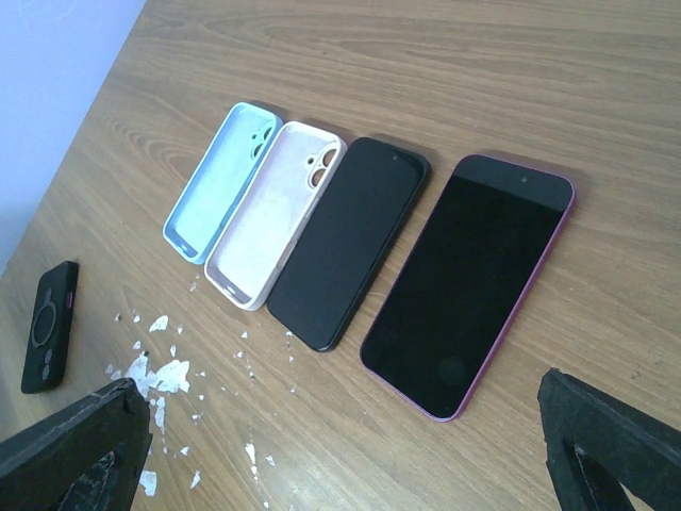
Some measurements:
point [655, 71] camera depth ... 217 mm
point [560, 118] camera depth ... 238 mm
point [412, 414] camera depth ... 237 mm
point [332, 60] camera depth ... 359 mm
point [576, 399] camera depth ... 80 mm
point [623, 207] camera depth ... 208 mm
